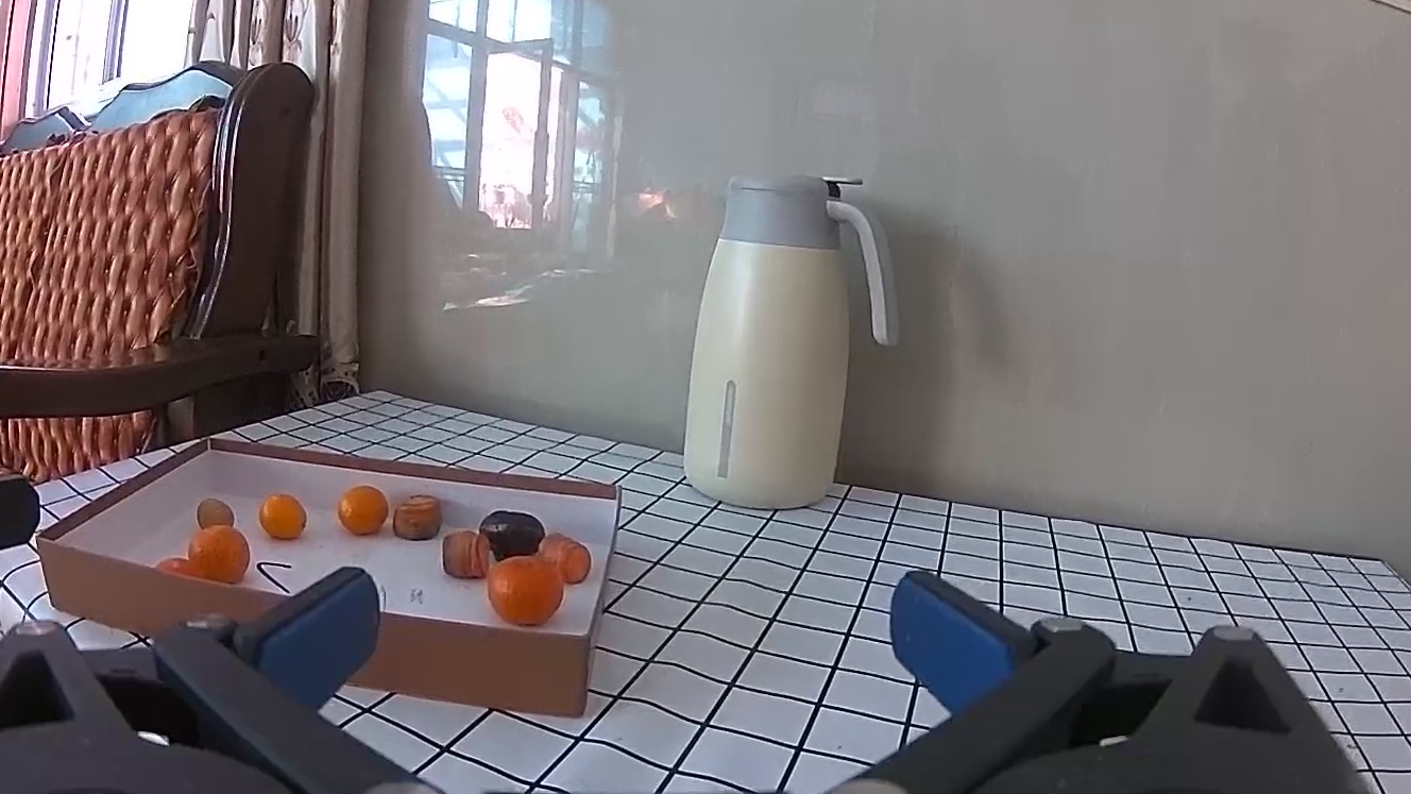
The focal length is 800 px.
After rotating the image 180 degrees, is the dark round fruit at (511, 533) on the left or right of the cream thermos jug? Right.
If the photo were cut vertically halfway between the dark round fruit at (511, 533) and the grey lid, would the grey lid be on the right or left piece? Right.
